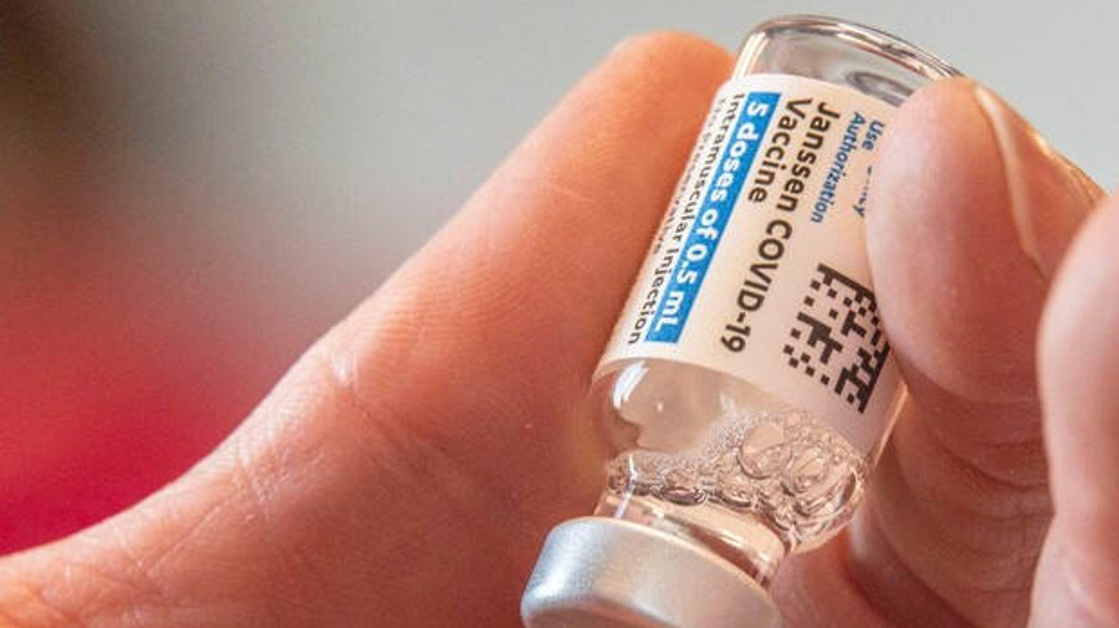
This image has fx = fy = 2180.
Query: distance from the glass vaccine vial at (739,379) to the silver metal vial cap at (652,616) in mm?
Result: 13 millimetres.
